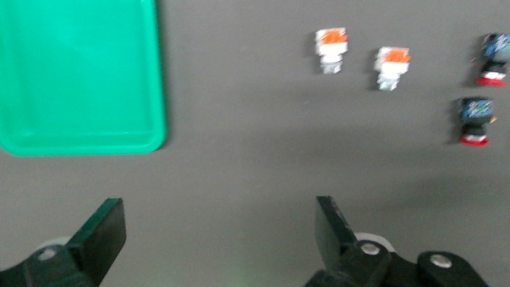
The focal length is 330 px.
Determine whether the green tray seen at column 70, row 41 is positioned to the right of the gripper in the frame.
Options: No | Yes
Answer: No
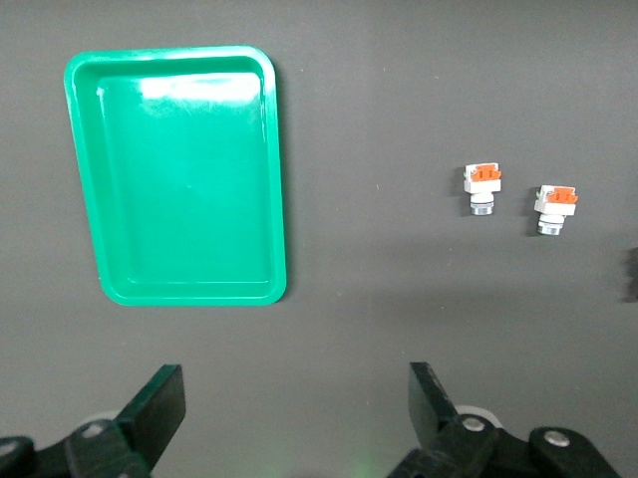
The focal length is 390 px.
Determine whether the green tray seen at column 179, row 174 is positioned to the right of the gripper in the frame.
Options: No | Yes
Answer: No
